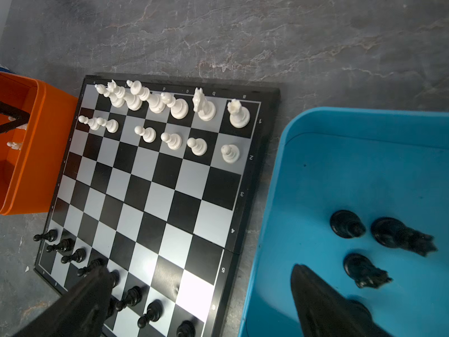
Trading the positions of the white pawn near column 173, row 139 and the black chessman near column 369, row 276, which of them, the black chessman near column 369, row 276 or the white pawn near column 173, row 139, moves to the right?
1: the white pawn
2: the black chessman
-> 1
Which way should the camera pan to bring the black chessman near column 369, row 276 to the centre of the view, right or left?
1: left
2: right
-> 2
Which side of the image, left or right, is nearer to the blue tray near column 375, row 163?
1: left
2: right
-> 2
